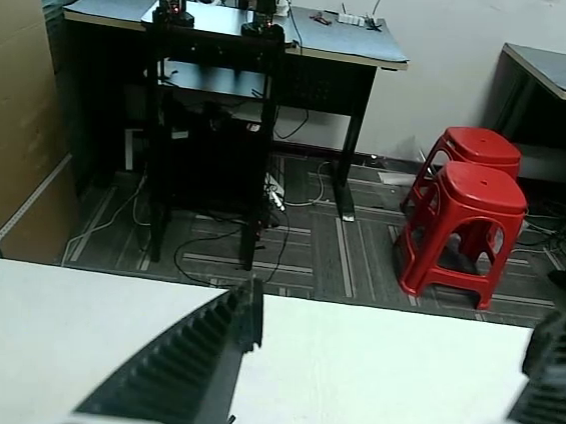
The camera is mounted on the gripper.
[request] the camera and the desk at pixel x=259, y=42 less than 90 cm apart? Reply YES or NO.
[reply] NO
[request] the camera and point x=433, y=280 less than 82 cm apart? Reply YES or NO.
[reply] NO
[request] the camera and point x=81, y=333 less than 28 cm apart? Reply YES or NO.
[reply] NO
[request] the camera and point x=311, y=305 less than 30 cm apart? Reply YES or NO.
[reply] NO
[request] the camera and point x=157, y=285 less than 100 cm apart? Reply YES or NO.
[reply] YES
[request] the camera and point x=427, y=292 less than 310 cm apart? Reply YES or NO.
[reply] YES
